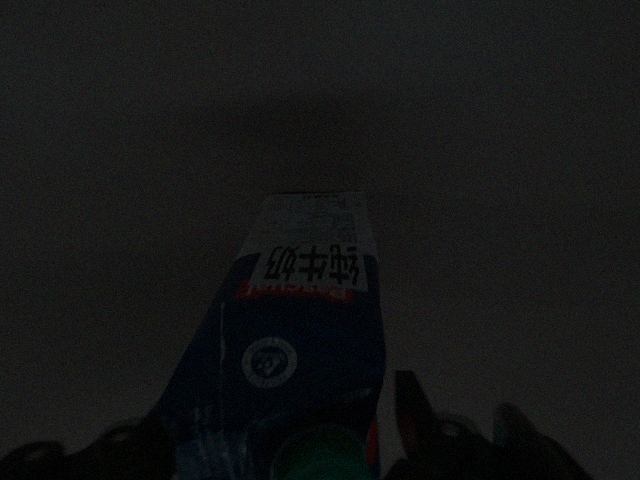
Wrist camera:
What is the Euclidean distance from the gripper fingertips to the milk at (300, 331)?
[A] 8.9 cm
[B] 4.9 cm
B

